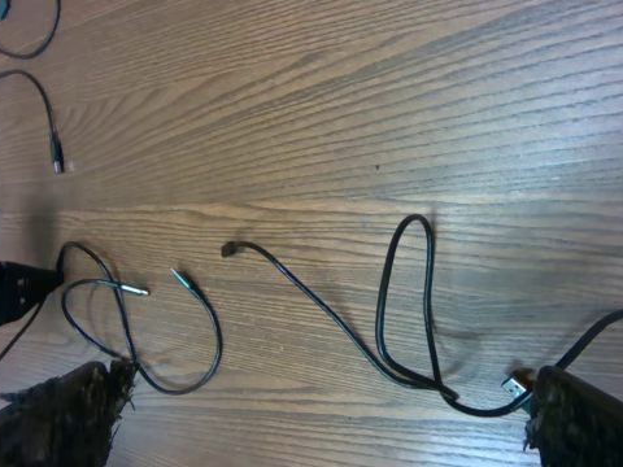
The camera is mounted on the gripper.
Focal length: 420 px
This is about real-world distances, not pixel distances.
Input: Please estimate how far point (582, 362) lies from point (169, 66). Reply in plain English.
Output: The 3D distance between point (582, 362) and point (169, 66) comes to 432 millimeters.
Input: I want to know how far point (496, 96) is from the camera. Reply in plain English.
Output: The distance between the lens and point (496, 96) is 275 millimeters.
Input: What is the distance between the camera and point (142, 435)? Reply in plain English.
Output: Point (142, 435) is at a depth of 494 millimeters.
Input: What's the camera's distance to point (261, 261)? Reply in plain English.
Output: Point (261, 261) lies at roughly 385 millimeters from the camera.
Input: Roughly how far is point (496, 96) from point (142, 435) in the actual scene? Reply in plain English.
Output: The 3D distance between point (496, 96) and point (142, 435) comes to 506 millimeters.
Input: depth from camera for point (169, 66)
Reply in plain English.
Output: The picture puts point (169, 66) at a depth of 421 millimeters.
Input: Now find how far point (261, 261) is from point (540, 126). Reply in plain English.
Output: The estimated distance from point (261, 261) to point (540, 126) is 247 millimeters.
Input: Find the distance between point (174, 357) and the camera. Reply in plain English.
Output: Point (174, 357) is at a depth of 454 millimeters.
